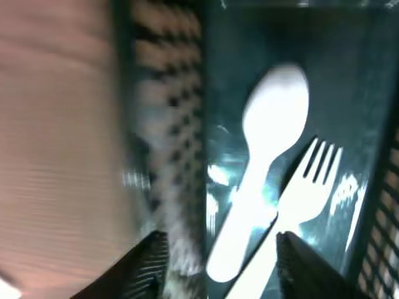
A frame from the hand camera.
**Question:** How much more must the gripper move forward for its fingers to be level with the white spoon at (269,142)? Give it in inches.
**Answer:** The white spoon at (269,142): 3 inches.

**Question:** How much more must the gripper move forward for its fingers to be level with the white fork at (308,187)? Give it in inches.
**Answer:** The white fork at (308,187): 3 inches.

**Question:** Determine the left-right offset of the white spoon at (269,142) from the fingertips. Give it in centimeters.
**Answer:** I'd say 3 centimeters to the right.

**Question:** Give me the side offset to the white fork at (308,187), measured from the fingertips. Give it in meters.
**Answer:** Maybe 0.06 meters to the right.

